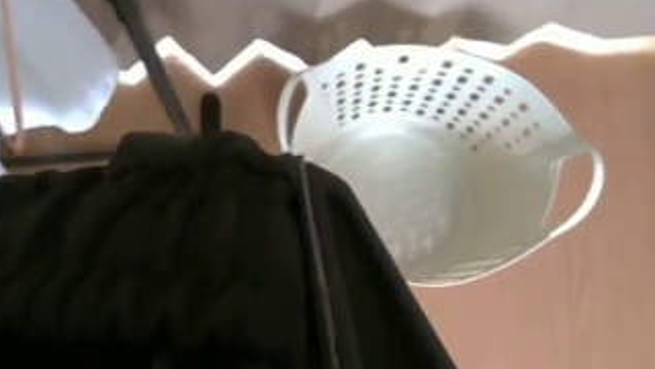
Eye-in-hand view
Which is closest to the camera between the spot at pixel (x=545, y=183) and the spot at pixel (x=410, y=179)? the spot at pixel (x=545, y=183)
Depth of the spot at pixel (x=467, y=277) from the viewer? No need to be exact. around 3 ft
Compute the depth of the spot at pixel (x=490, y=101) in camera coordinates. No need to be exact. around 4 ft
Of the spot at pixel (x=602, y=11) and the spot at pixel (x=547, y=156), which sits deeper in the scene? the spot at pixel (x=602, y=11)
quick q: the spot at pixel (x=555, y=76) under 7 ft from the cam? (Y/N) Y
